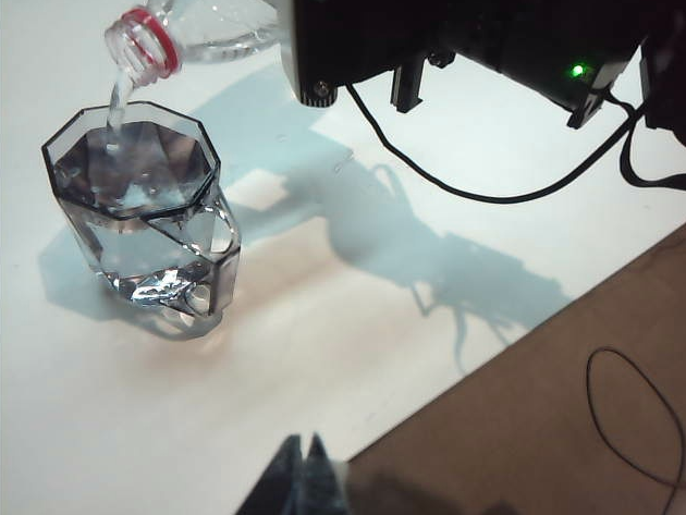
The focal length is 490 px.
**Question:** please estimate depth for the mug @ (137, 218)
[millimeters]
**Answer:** I'd estimate 226 millimeters.

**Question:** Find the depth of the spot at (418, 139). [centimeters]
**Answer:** Roughly 45.5 centimeters from the viewpoint.

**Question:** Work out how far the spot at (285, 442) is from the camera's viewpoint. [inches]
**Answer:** 10.8 inches or so.

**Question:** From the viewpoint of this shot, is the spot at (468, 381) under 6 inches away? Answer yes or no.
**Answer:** No.

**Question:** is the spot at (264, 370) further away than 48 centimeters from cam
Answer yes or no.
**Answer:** No.

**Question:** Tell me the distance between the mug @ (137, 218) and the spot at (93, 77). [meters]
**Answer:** Roughly 0.257 meters in a straight line.

